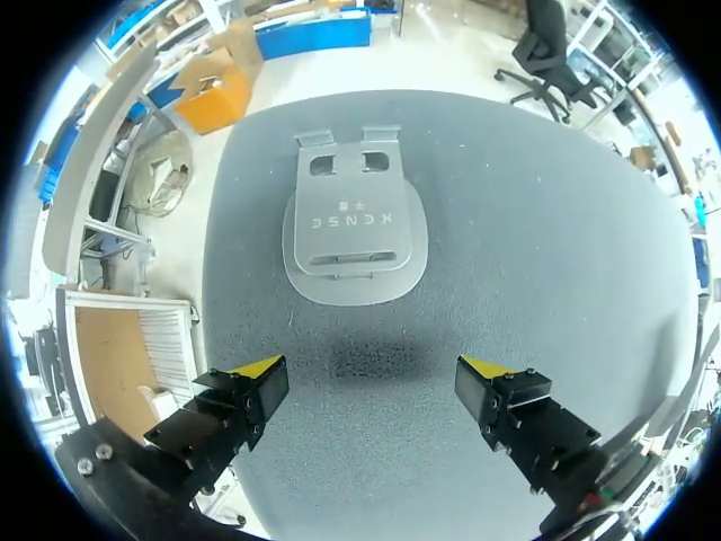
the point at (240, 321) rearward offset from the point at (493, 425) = 2.7 inches.
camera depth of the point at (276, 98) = 39.8 inches.
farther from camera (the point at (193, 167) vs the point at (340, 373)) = The point at (193, 167).
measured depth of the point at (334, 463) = 4.8 inches.
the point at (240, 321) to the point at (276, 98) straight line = 57.9 inches.
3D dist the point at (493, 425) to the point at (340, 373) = 3.5 inches.
